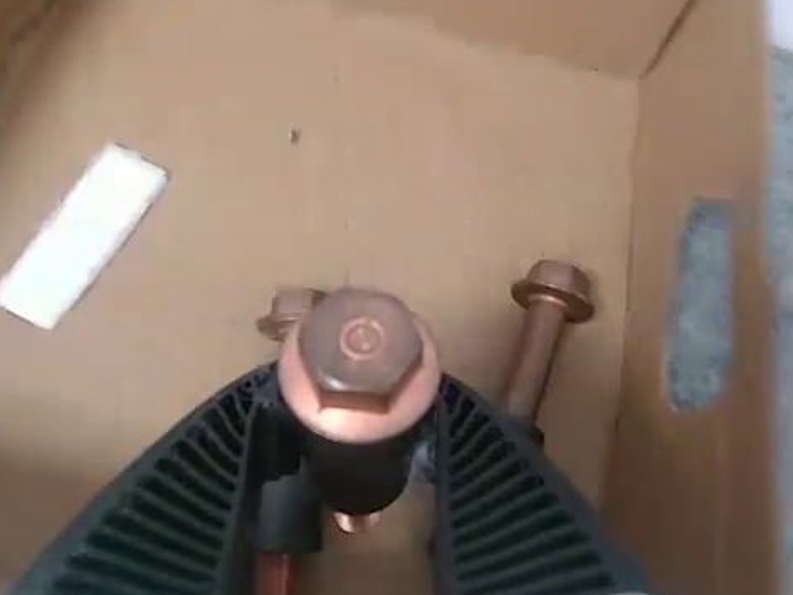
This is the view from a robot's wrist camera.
The z-distance from the camera to the white label is 7.7 inches.
In real life, the white label is about 2.0 inches long.
Comparing the copper bolt and the cardboard box, the smaller distance from the camera belongs to the copper bolt.
